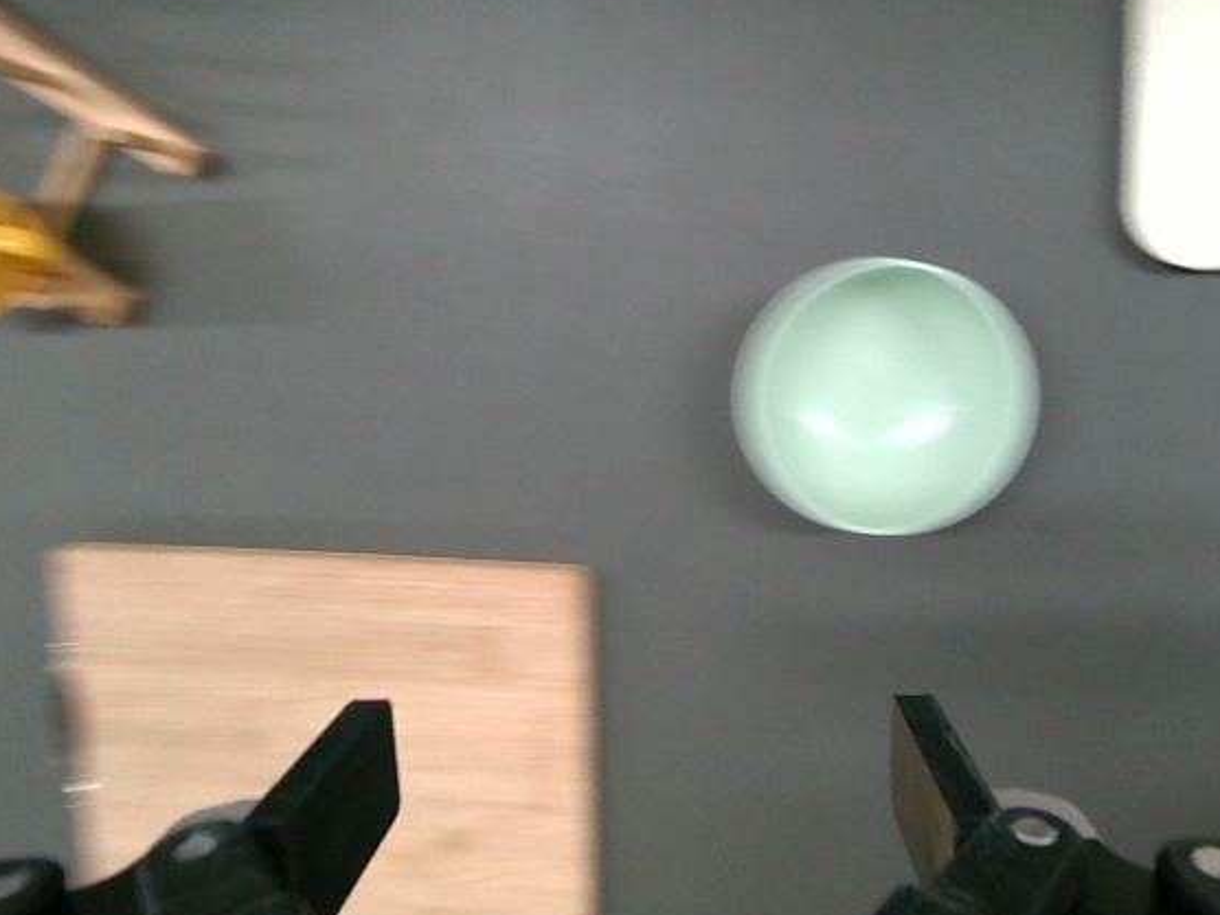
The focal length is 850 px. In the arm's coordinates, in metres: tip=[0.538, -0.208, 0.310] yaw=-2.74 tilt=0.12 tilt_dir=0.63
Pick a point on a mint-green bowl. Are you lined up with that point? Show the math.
Mint-green bowl: pixel (885, 378)
Going straight down, the gripper lands at: (748, 475)
Error right in the picture ≈ 0.075 m
Error up in the picture ≈ 0.054 m
Picture right, in the arm's axes = (cos(yaw), sin(yaw)) = (cos(-2.74), sin(-2.74)) = (-0.920, -0.391)
Picture up, in the arm's axes = (-sin(yaw), cos(yaw)) = (0.391, -0.920)
Move = error right · picture right + error up · picture up = 0.075 · (-0.920, -0.391) + 0.054 · (0.391, -0.920) = (-0.048, -0.079) m
Goal = tip + move = (0.538, -0.208) + (-0.048, -0.079) = (0.490, -0.287) m
Length of the move = √((-0.048)² + (-0.079)²) = 0.092 m
Lined up (within 0.02 m)? 0.092 ≥ 0.02, so no
